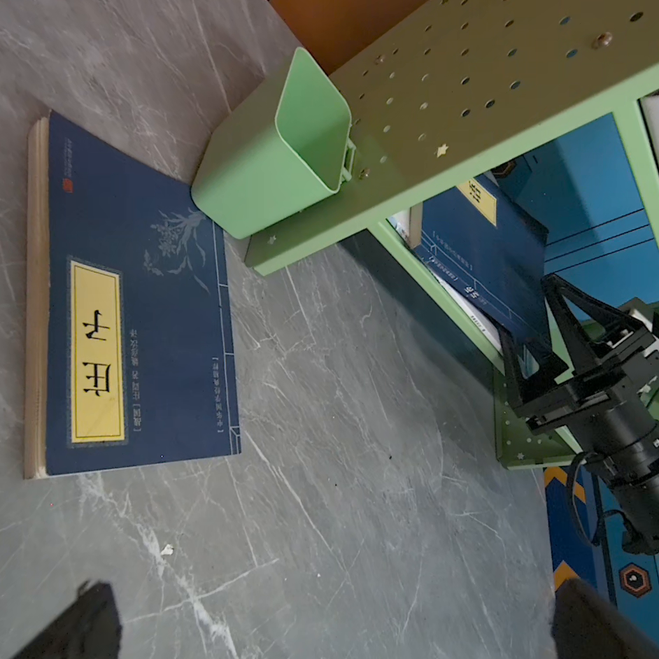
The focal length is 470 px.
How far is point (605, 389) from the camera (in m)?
0.337
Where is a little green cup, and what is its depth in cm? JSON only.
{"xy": [273, 146], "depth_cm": 29.1}
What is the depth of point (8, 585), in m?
0.221
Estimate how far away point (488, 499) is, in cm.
64.2
